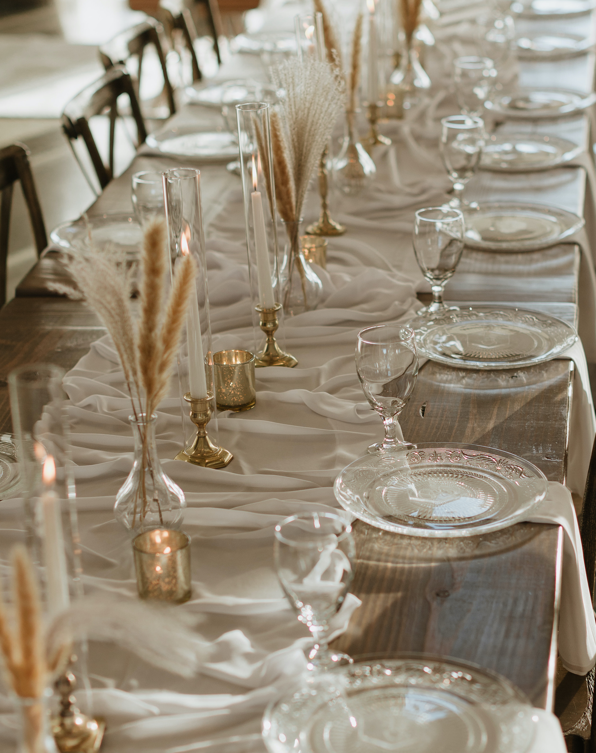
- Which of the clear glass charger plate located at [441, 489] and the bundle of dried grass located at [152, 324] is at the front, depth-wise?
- the bundle of dried grass
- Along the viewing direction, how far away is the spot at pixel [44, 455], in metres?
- 1.43 metres
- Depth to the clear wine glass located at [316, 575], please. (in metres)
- 1.58 metres
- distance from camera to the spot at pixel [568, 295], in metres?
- 2.58 metres
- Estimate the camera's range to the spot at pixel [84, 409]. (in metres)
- 2.24 metres
